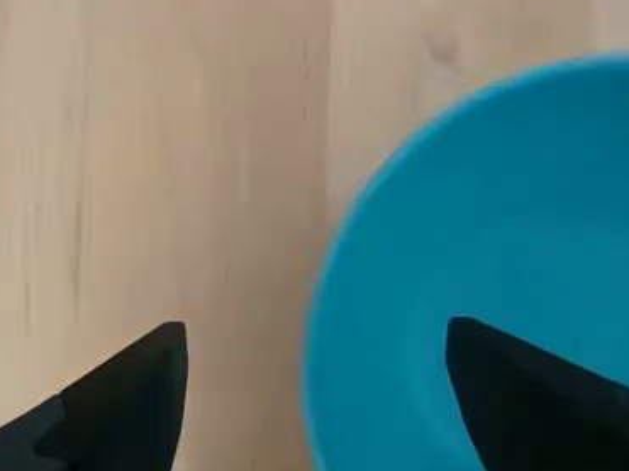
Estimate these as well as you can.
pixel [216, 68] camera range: 7.0 inches
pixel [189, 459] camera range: 6.8 inches
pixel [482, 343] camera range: 3.7 inches
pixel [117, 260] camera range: 6.9 inches
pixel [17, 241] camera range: 6.8 inches
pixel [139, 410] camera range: 2.9 inches
